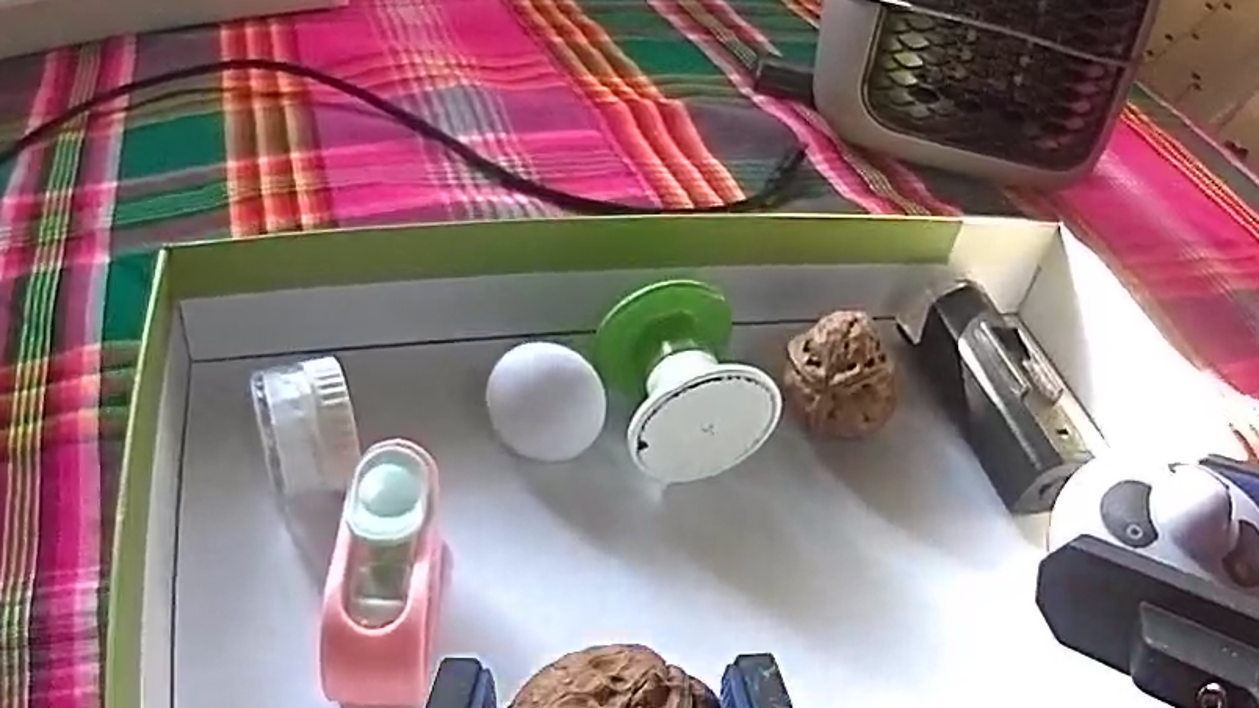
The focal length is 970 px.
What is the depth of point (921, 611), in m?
0.199
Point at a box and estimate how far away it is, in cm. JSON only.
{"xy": [143, 472], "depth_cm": 16.2}
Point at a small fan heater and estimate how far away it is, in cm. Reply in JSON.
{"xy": [996, 2], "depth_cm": 27.8}
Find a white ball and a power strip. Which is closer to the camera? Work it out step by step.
White ball: at (545, 401), depth ≈ 19.9 cm
Power strip: at (88, 2), depth ≈ 32.2 cm
Depths: 19.9 < 32.2
Closer: white ball
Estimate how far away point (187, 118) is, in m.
0.295
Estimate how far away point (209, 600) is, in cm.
17.5
